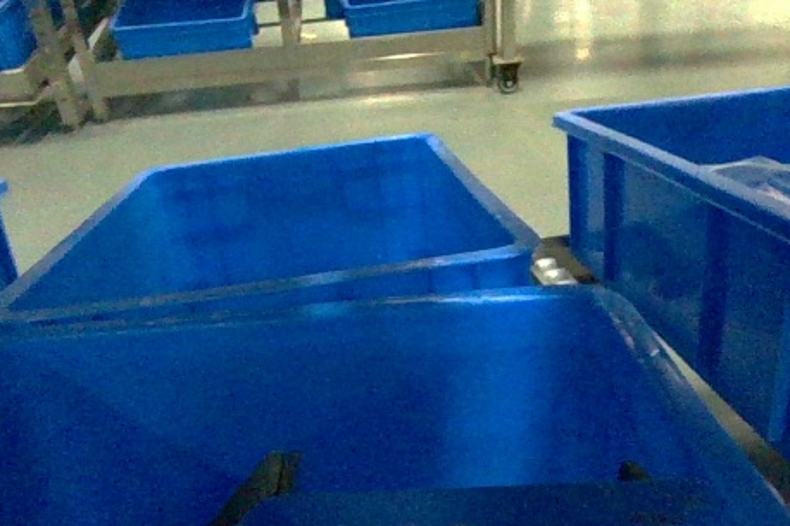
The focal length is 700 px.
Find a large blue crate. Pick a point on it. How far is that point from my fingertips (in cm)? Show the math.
Where the fingertips would meet: at (465, 474), depth: about 10.0 cm
Large blue crate: at (368, 219), depth: about 78.7 cm
Forward = object depth - fingertip depth = 78.7 - 10.0 = 68.7 cm
Right of the fingertips: about -5.0 cm
Down from the fingertips: about -13.4 cm
Total distance = sqrt(forward^2 + right^2 + down^2) = sqrt(68.7^2 + (-5.0)^2 + (-13.4)^2) = 70.2 cm
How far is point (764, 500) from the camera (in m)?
0.21
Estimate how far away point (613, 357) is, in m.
0.32
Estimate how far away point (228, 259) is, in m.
0.79
